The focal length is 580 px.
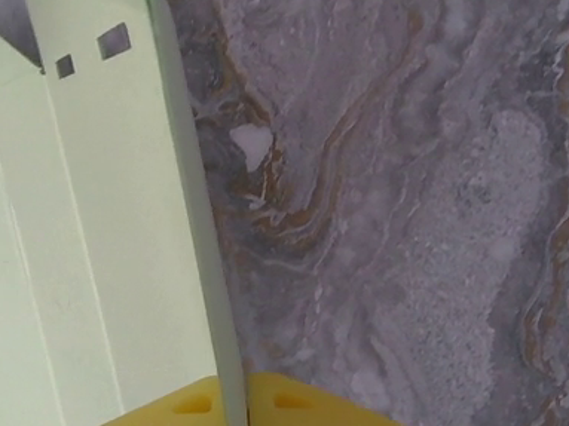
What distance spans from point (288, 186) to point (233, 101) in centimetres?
4.7

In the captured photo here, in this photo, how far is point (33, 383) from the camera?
258 mm

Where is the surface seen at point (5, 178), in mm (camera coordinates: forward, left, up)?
(242, 121, 15)

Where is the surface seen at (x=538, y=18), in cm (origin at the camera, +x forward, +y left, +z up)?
(26.5, -11.4, 8.8)

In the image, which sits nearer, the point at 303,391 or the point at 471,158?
the point at 303,391

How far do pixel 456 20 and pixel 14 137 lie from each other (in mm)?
202

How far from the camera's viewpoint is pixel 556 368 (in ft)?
0.965

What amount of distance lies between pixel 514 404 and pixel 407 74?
6.64 inches

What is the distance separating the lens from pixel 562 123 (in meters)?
0.274

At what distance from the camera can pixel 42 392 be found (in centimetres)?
25.8

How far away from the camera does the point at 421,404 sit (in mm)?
294

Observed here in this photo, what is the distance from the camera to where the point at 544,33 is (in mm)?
266

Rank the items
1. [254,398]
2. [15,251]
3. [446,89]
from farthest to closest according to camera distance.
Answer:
[446,89], [15,251], [254,398]

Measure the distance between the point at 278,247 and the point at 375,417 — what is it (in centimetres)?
20.2

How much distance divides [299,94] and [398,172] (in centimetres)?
5.9

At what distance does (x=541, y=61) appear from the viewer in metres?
0.269

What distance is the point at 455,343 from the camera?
0.951ft

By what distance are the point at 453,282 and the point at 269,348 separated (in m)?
0.093

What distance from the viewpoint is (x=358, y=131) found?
0.886 ft

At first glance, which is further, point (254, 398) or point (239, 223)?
point (239, 223)

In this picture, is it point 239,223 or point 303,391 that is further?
point 239,223

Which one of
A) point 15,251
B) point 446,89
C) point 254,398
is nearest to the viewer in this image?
point 254,398

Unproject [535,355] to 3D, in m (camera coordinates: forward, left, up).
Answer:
(0.293, -0.120, -0.068)
